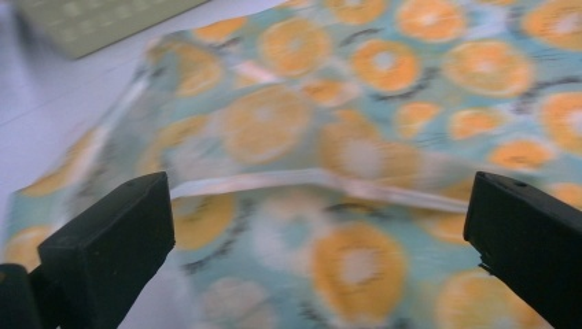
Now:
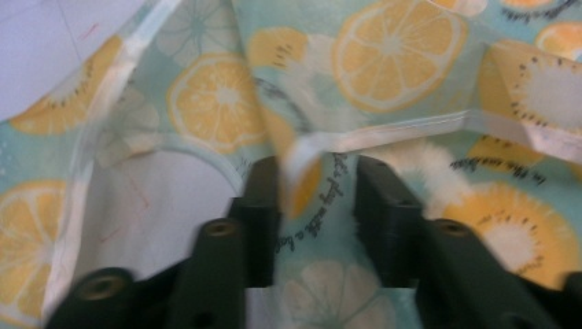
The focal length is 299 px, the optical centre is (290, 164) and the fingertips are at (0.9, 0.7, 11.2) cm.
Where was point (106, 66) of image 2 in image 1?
[83, 147]
